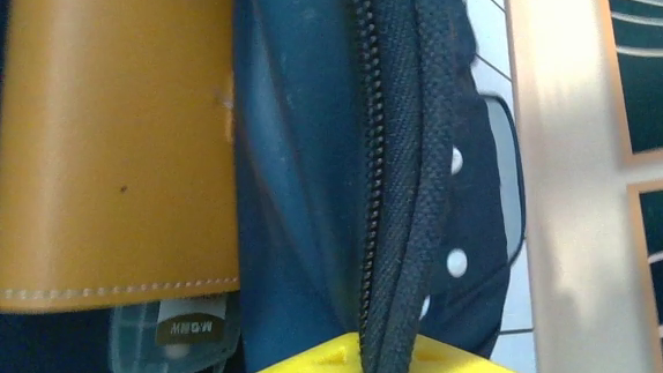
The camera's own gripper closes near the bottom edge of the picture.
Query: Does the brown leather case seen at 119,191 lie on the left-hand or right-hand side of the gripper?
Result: For the brown leather case seen at 119,191, it's left.
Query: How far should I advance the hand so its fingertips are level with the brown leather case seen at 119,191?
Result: 2.9 cm along the approach axis.
